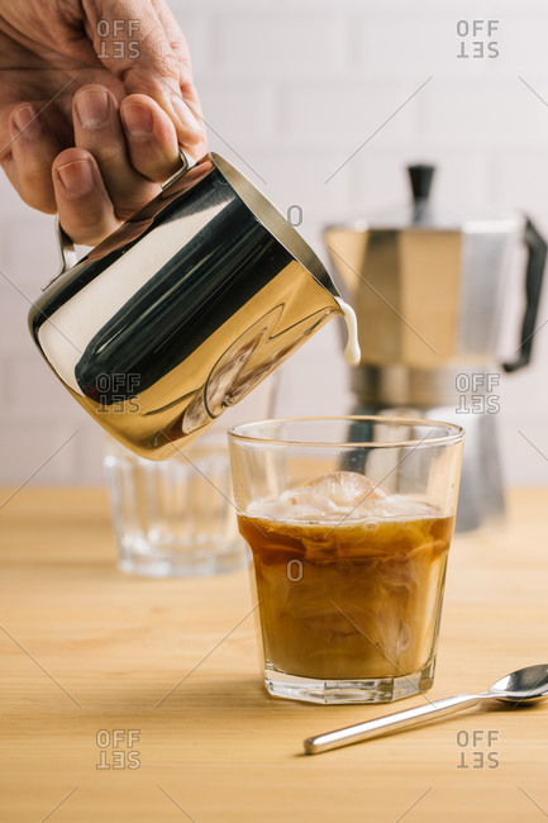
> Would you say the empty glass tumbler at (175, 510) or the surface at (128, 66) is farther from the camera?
The empty glass tumbler at (175, 510) sits farther back.
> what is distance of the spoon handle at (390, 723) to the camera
53.0 centimeters.
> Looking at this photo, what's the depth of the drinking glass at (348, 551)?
Estimated at 55.4 centimeters.
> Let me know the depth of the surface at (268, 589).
The camera is 57.1 centimeters from the surface at (268, 589).
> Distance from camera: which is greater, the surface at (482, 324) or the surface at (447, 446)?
The surface at (482, 324) sits farther back.
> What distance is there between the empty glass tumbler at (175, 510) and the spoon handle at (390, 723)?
Just about 25.9 centimeters.
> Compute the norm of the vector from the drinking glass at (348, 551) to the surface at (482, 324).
roughly 33.4 centimeters
